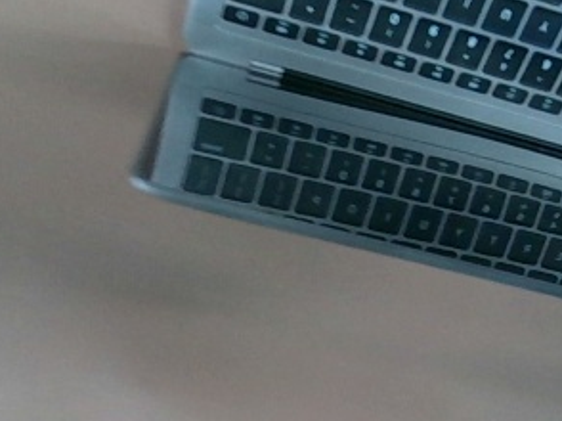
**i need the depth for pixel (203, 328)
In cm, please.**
Estimated at 42.9 centimetres.

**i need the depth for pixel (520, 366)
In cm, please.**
Estimated at 45.1 centimetres.

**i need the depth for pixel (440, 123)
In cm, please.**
Estimated at 37.2 centimetres.

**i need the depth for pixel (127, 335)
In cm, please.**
Estimated at 43.0 centimetres.

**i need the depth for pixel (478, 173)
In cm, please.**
Estimated at 33.1 centimetres.

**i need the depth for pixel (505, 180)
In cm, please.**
Estimated at 32.8 centimetres.

